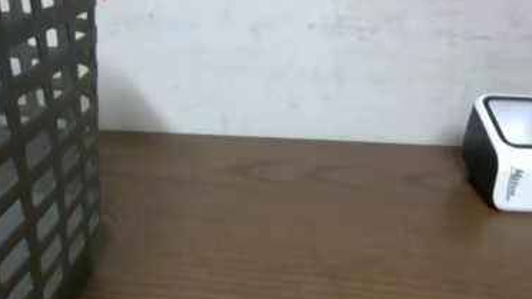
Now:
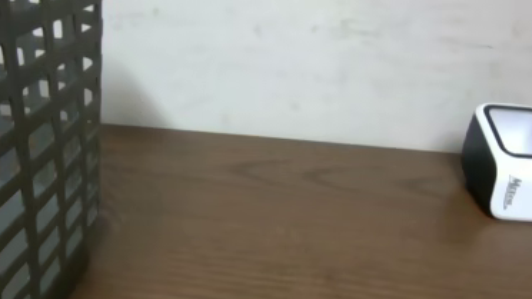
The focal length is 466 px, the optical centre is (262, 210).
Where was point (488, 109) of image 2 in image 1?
[487, 100]
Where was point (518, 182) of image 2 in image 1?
[520, 173]
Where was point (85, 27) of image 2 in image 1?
[79, 35]
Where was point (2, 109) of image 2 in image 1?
[0, 119]
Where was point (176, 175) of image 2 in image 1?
[177, 178]
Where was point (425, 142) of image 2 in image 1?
[425, 136]
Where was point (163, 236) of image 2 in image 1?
[166, 240]
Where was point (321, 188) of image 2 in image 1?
[322, 186]
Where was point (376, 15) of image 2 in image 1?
[372, 10]
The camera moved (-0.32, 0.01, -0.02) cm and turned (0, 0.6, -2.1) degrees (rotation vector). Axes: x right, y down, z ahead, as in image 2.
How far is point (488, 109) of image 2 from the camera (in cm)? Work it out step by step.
Match in image 1: (487, 100)
Lens distortion: small
Without the rotation = (487, 100) rotated by (0, -0.6, 2.1) degrees = (485, 109)
Shift in x = 485 - 488 = -3 px, too small to triangulate
Estimated depth: about 50.8 cm
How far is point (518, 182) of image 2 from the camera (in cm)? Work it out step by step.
Match in image 1: (520, 173)
Lens distortion: small
Without the rotation = (520, 173) rotated by (0, -0.6, 2.1) degrees = (515, 183)
Shift in x = 515 - 518 = -3 px, too small to triangulate
Estimated depth: about 45.4 cm
